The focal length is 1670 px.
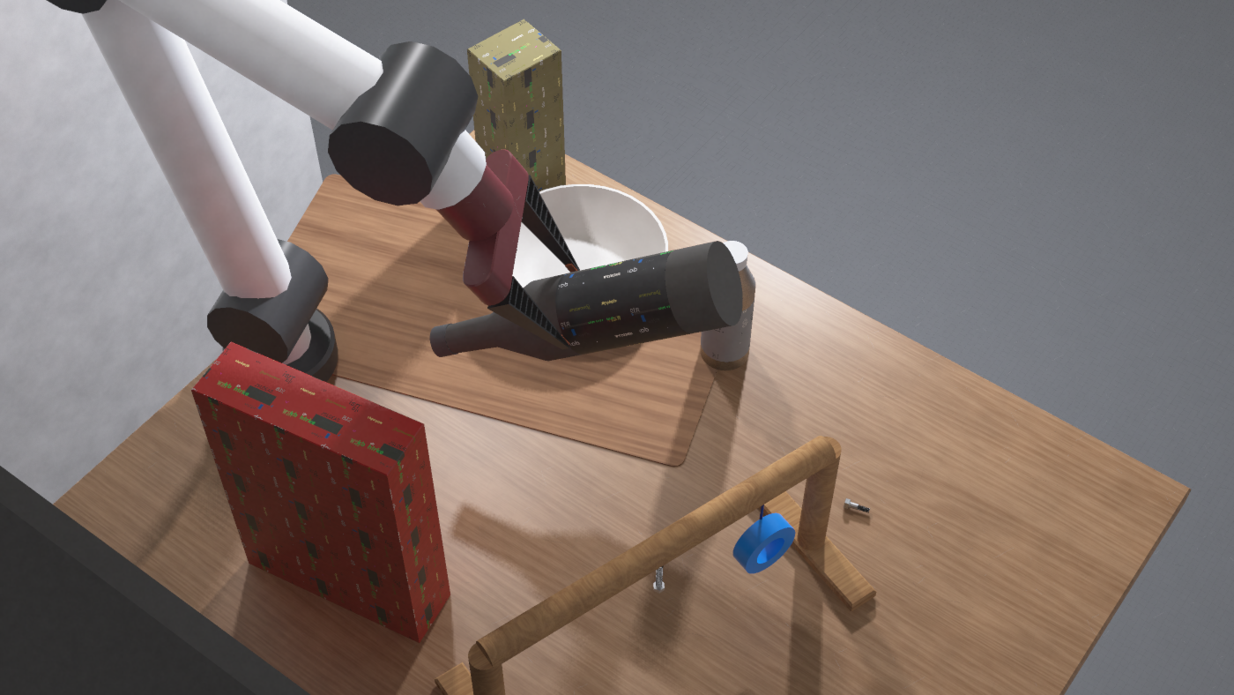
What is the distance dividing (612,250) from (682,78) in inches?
57.03

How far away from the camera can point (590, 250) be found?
1.850 meters

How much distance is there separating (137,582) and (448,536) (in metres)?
0.566

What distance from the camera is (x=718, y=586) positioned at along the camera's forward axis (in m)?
1.592

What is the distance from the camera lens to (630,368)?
175.2cm

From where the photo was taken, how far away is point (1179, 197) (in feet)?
9.961

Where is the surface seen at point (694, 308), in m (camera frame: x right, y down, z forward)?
(0.067, -0.034, 1.445)

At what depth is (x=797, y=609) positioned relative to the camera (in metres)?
1.577

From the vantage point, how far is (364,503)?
139.2 cm

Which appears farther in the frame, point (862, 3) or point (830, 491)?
point (862, 3)

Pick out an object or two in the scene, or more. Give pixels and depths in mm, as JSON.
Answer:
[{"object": "box", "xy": [327, 489], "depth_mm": 1405}]

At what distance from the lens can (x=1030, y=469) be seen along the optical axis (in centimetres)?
167.5

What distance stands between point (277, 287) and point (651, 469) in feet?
1.350

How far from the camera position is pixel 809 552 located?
1.601 metres

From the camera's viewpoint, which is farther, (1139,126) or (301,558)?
(1139,126)

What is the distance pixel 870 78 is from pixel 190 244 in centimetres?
151.9

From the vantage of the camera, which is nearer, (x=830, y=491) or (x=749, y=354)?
(x=830, y=491)

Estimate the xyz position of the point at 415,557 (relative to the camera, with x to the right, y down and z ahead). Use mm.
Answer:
(-176, 184, 1462)
